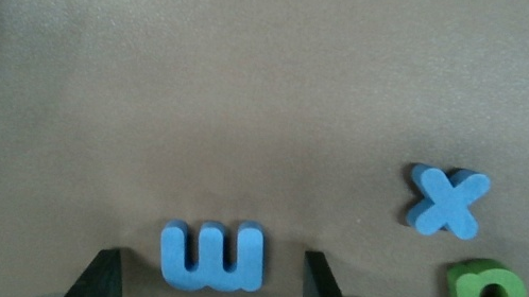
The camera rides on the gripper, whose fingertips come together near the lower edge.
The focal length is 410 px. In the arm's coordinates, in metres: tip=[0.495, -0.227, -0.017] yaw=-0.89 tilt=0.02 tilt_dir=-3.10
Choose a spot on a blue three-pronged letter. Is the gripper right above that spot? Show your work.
Blue three-pronged letter: at (214, 256)
Where the gripper would land: (211, 283)
Gap right in the picture ~ 0.002 m
Gap up in the picture ~ 0.017 m
Picture right, in the arm's axes = (cos(yaw), sin(yaw)) = (cos(-0.89), sin(-0.89)) = (0.629, -0.777)
Picture up, in the arm's axes = (-sin(yaw), cos(yaw)) = (0.777, 0.629)
Move = gap right * picture right + gap up * picture up = 0.002 * (0.629, -0.777) + 0.017 * (0.777, 0.629) = (0.014, 0.009) m
Target = tip + move = (0.495, -0.227) + (0.014, 0.009) = (0.509, -0.218) m
Length of the move = sqrt(0.014**2 + 0.009**2) = 0.017 m
Lined up (within 0.02 m)? 0.017 < 0.02, so yes
